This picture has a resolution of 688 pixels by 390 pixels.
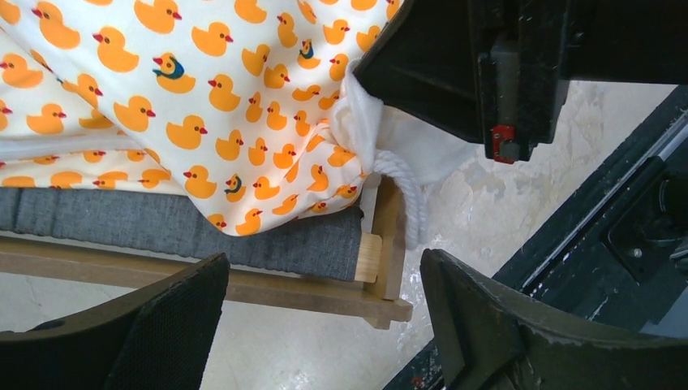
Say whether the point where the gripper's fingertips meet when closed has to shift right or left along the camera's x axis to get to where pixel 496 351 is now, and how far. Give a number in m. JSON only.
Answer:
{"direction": "right", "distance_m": 0.043}

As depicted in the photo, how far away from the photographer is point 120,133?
189 millimetres

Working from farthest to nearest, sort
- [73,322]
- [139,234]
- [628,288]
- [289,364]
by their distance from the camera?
[628,288], [289,364], [139,234], [73,322]

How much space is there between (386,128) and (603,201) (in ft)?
1.048

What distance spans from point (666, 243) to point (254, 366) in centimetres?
43.9

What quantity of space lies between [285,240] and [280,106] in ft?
0.269

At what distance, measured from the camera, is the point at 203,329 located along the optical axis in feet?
0.385

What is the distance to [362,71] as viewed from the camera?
0.547 feet

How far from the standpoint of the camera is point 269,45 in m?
0.170

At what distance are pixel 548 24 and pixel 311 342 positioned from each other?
0.278m

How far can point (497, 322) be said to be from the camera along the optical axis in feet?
0.271

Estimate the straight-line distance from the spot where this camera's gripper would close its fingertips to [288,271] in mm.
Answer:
80

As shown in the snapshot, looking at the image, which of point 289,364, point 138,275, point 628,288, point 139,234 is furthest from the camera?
point 628,288

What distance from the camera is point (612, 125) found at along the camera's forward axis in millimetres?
390

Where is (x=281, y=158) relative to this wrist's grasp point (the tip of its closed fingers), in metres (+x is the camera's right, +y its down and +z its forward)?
(-0.029, -0.045, 0.041)

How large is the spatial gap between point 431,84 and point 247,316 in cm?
23.2

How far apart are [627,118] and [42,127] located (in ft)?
1.722

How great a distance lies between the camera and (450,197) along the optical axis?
0.336 m

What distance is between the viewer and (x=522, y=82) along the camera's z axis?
0.339ft

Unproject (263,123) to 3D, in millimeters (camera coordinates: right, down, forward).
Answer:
(-45, -39, 183)

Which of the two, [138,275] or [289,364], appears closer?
[138,275]

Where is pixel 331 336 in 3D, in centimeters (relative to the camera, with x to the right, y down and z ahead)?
(-1.6, 11.9, 29.8)

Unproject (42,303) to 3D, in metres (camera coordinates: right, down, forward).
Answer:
(-0.225, 0.077, 0.253)

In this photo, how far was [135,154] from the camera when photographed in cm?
20.1

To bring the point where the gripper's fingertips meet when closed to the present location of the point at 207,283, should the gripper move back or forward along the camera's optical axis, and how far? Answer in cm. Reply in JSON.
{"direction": "back", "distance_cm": 2.9}

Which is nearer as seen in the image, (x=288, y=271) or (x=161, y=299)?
(x=161, y=299)

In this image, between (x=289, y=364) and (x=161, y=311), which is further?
(x=289, y=364)
